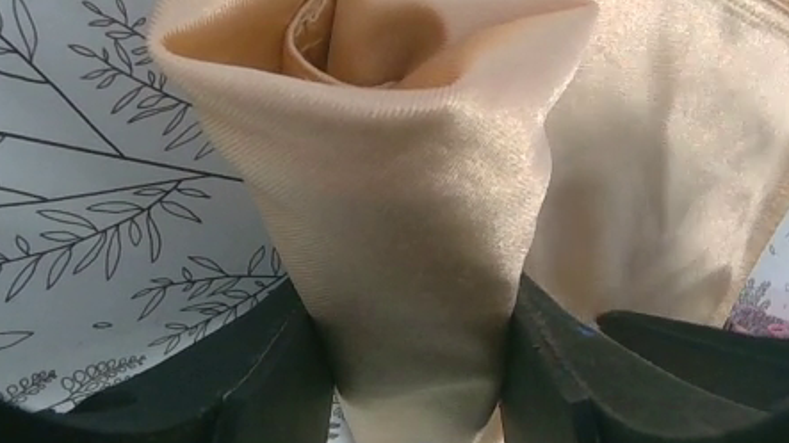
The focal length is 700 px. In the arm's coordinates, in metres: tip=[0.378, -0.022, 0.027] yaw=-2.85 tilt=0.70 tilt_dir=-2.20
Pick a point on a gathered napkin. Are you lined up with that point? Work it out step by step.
Gathered napkin: pixel (471, 75)
Going straight down, the gripper lands at: (385, 248)
Offset right in the image: about -0.010 m (as if seen from straight overhead; perspective puts the point's pixel right of the landing spot)
Offset up in the image: about 0.054 m
Image right, in the arm's axes = (cos(yaw), sin(yaw)) = (cos(-2.85), sin(-2.85)) = (-0.958, -0.287)
Image up, in the arm's axes = (-sin(yaw), cos(yaw)) = (0.287, -0.958)
Move = offset right * image right + offset up * image up = -0.010 * (-0.958, -0.287) + 0.054 * (0.287, -0.958) = (0.025, -0.049) m
Goal = tip + move = (0.378, -0.022) + (0.025, -0.049) = (0.403, -0.071) m
Distance to move = sqrt(0.025^2 + (-0.049)^2) = 0.055 m
Lined up (within 0.02 m)? 0.055 >= 0.02, so no
